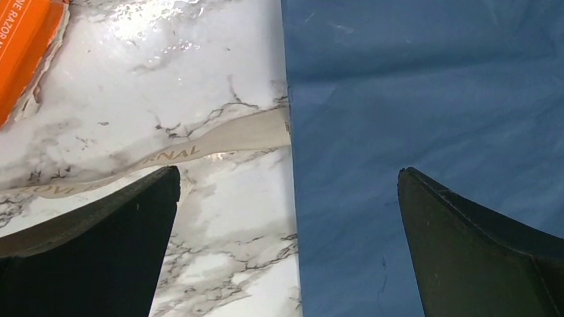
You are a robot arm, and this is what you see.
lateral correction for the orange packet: left
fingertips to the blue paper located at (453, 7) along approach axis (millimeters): 129
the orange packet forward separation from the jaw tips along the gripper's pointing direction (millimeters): 89
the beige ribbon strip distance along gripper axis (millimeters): 80
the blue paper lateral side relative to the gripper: right
